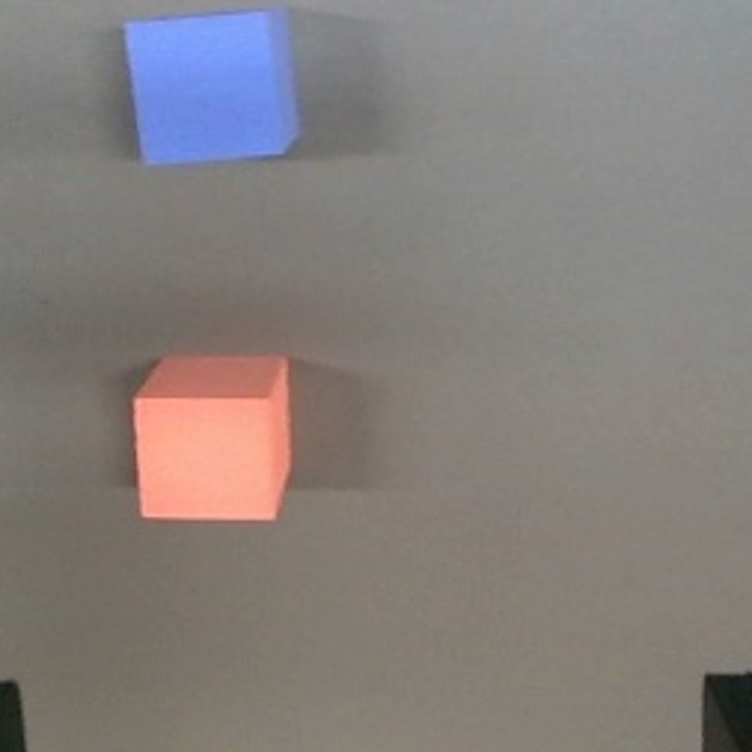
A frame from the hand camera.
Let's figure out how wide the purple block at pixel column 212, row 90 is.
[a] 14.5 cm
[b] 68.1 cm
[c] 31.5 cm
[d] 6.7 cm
d
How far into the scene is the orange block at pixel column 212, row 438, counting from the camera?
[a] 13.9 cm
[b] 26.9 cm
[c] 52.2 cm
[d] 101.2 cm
c
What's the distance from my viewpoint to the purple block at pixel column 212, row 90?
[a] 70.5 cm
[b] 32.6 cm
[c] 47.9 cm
c
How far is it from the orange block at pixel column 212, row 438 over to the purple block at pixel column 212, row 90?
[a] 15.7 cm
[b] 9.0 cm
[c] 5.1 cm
a
